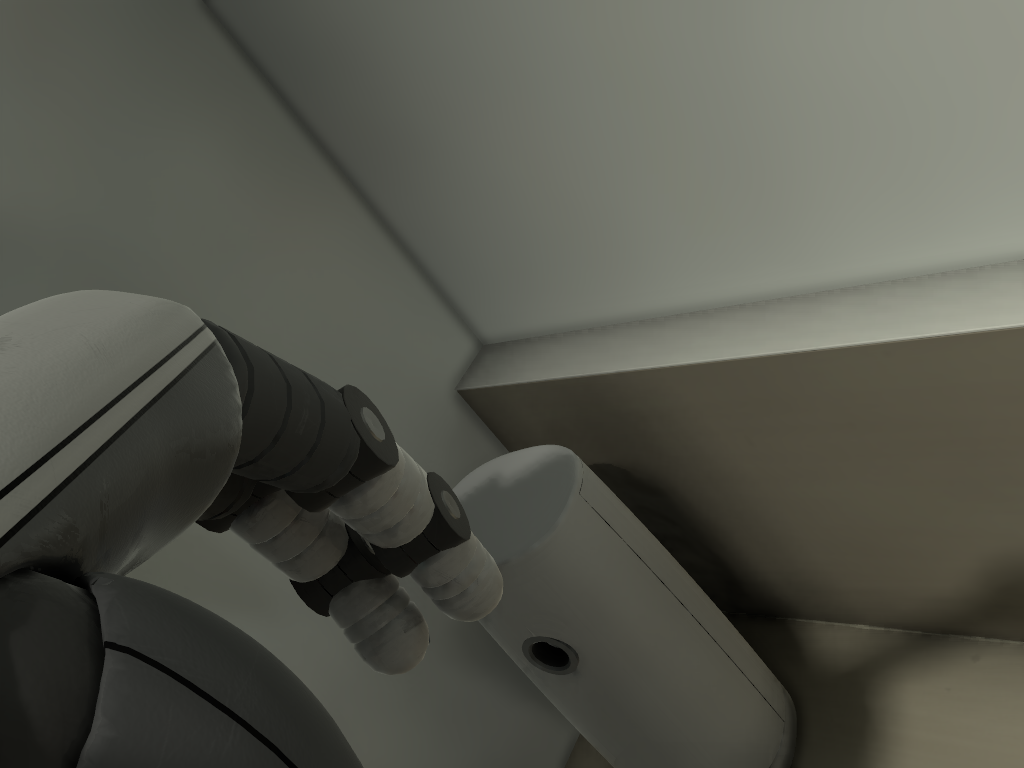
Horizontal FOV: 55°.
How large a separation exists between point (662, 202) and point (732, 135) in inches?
1.73

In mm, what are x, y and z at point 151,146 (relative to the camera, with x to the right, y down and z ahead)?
(-140, -92, 379)

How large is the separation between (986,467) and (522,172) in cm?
20.3

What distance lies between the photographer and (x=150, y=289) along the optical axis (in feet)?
1.229

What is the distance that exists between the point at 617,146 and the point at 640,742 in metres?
0.244

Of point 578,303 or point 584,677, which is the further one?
point 578,303

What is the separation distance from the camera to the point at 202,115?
1.298 feet

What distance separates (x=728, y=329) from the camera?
378 millimetres

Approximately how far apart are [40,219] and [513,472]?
0.650 ft

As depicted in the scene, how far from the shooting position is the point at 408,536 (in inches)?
9.45

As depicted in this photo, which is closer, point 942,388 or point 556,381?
point 942,388

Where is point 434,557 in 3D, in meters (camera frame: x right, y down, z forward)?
(-0.020, 0.044, 0.249)

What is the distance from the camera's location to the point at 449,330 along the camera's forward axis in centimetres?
47.8

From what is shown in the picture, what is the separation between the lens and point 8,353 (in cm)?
12.0

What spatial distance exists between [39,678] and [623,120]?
0.961 feet

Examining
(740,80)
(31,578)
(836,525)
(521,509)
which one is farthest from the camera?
(836,525)

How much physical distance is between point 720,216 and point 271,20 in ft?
0.635

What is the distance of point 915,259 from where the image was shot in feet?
1.086

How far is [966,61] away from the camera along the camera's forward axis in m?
0.273

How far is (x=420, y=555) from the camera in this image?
0.247 metres

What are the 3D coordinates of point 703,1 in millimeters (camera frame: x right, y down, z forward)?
(58, -116, 296)

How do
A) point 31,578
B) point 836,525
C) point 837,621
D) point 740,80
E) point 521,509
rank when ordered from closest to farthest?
1. point 31,578
2. point 740,80
3. point 521,509
4. point 836,525
5. point 837,621

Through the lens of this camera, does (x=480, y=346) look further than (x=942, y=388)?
Yes
